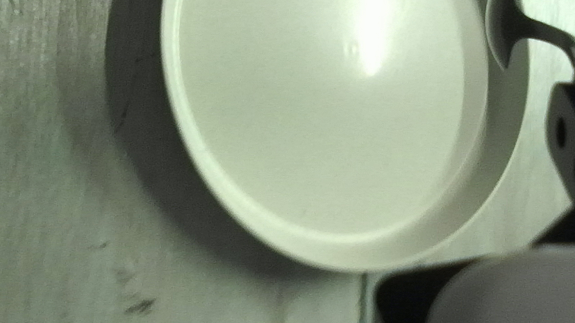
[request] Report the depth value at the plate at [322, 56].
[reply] roughly 449 mm
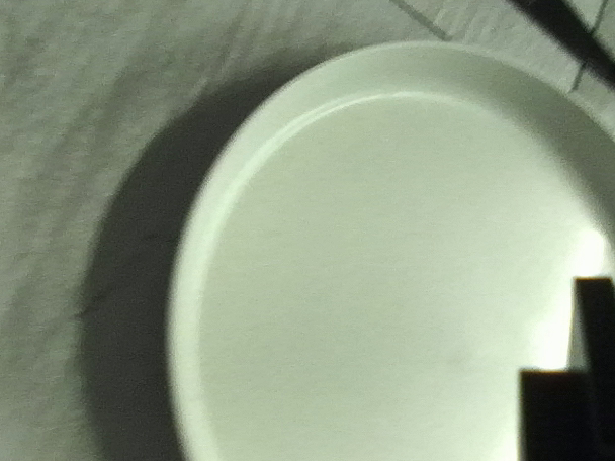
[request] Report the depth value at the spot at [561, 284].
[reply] roughly 484 mm
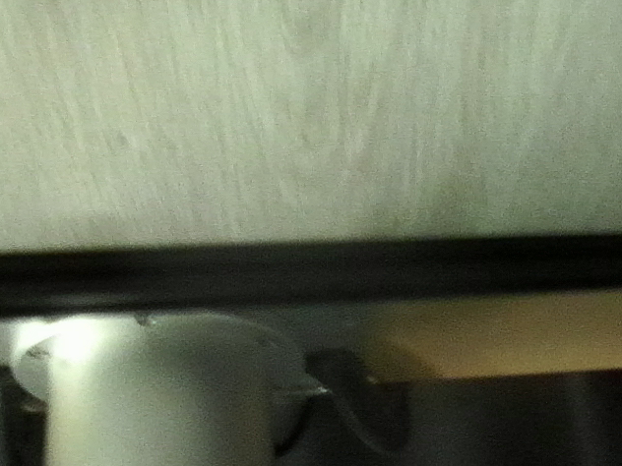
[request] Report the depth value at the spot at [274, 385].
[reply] roughly 490 mm
